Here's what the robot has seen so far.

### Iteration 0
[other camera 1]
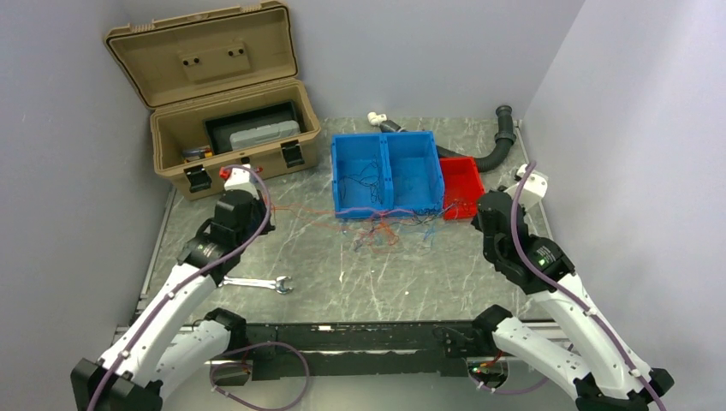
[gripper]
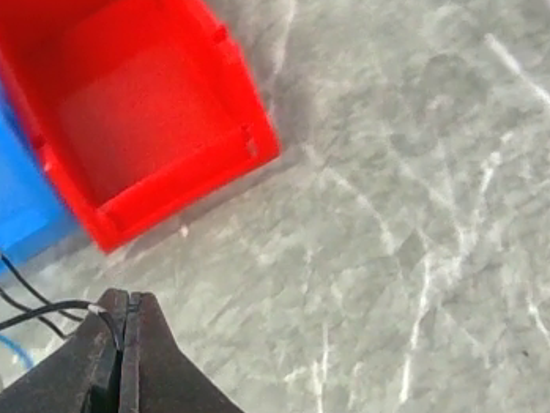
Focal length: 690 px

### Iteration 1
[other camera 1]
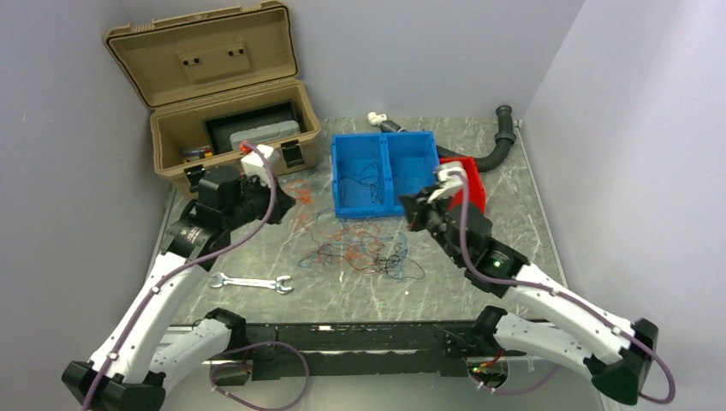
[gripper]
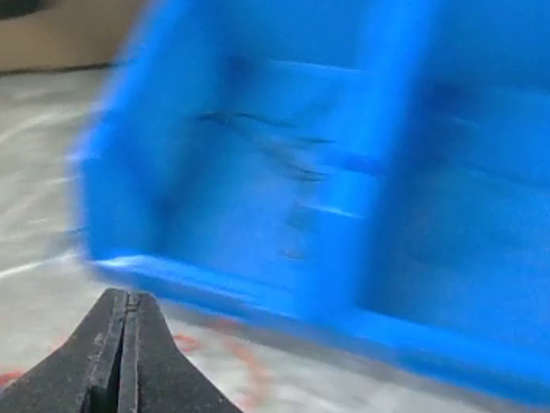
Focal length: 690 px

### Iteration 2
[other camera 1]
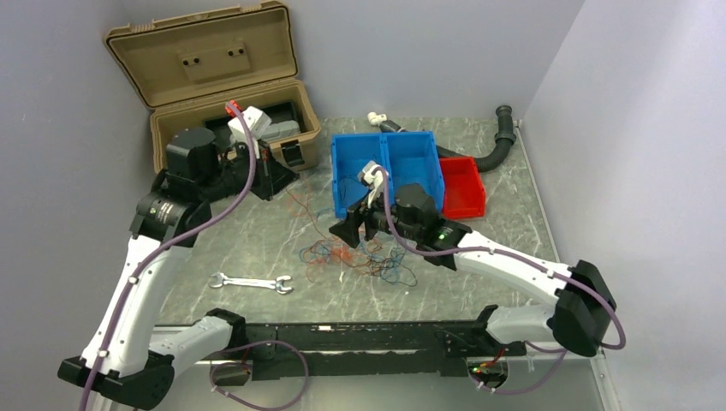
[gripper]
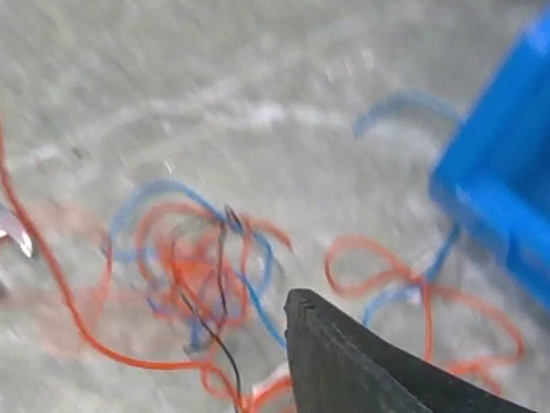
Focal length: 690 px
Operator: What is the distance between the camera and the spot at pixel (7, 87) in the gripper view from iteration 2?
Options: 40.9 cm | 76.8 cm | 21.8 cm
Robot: 40.9 cm
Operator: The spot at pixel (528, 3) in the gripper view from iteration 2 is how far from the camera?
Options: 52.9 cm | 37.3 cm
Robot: 37.3 cm
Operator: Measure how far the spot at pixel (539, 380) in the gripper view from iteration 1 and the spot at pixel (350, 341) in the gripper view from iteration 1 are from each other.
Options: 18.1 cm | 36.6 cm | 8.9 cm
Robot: 8.9 cm
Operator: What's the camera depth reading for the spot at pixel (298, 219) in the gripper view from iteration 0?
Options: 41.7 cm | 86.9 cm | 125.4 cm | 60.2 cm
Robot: 41.7 cm
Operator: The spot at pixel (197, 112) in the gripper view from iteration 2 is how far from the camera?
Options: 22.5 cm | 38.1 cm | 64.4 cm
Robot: 38.1 cm
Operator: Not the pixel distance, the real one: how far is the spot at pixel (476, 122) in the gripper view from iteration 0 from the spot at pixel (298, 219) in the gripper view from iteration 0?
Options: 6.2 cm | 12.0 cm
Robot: 12.0 cm
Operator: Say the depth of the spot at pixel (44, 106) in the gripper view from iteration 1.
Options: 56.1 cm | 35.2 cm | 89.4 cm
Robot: 56.1 cm
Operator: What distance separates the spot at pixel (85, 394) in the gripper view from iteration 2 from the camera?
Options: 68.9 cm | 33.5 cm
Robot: 33.5 cm
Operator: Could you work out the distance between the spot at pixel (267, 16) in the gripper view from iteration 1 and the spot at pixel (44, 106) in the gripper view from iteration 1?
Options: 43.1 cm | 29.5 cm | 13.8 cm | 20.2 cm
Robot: 20.2 cm
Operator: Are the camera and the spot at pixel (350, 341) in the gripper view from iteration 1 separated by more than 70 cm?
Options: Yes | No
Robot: No
